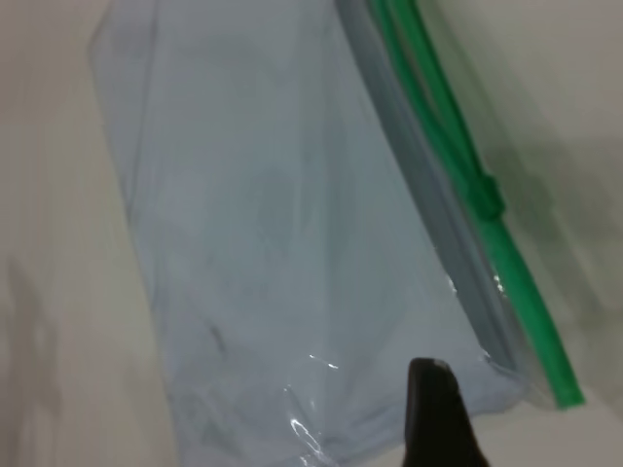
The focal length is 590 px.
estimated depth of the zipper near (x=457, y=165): 178 millimetres
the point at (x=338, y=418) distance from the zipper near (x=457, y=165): 118 millimetres
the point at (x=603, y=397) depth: 165 millimetres
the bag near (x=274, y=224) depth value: 267 millimetres
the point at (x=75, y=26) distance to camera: 425 millimetres
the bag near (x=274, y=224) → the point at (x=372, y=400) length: 89 millimetres
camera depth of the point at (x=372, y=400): 226 millimetres
